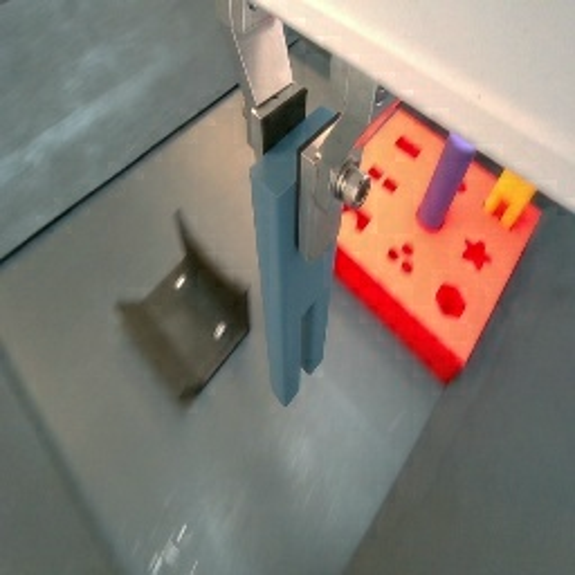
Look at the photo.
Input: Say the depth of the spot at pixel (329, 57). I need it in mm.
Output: Roughly 678 millimeters
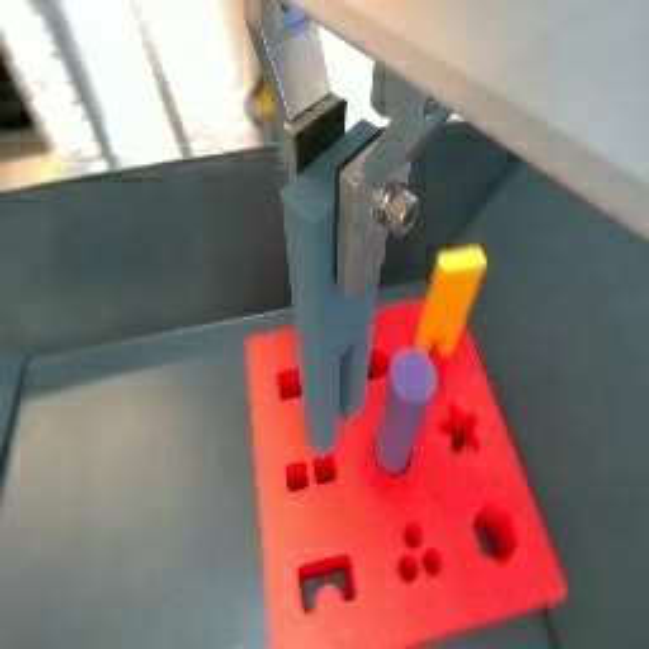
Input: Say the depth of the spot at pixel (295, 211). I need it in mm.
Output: Roughly 129 millimeters
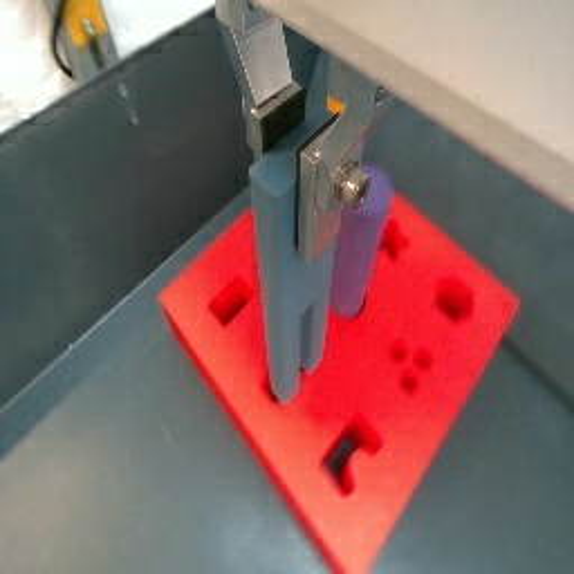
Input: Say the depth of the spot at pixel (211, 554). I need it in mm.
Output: Roughly 272 millimeters
